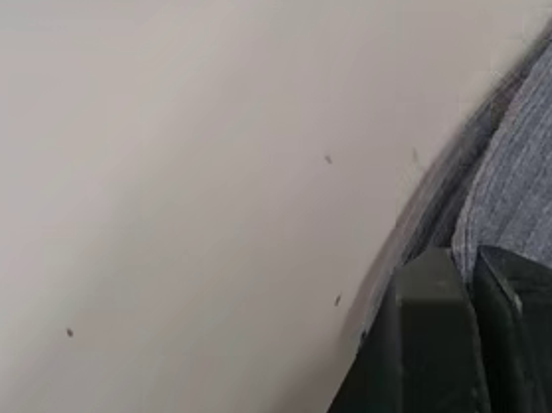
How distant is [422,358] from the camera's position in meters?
0.067

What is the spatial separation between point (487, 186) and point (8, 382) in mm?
83

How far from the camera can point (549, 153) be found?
0.102 m

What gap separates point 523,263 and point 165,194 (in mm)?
81

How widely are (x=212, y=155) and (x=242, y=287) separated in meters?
0.027

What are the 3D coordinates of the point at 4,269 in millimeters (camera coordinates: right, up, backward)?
(-45, -11, -141)

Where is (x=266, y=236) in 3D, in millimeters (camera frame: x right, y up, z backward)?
(-2, -5, -143)

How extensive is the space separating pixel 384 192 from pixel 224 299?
0.115 feet

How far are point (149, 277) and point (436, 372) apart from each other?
82 millimetres

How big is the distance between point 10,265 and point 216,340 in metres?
0.038

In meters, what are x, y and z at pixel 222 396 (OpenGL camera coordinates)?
(-0.008, -0.031, -0.131)

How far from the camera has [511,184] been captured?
99 millimetres

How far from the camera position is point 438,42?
0.161 meters

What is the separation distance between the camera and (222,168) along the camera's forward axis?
0.149 meters

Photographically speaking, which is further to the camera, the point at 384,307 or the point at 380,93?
the point at 380,93

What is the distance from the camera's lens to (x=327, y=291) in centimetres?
13.7

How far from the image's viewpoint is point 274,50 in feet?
0.529

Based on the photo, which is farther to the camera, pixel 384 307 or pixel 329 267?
pixel 329 267

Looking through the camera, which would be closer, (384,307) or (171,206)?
(384,307)

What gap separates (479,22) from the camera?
0.162 m

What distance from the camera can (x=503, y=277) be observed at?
79 mm
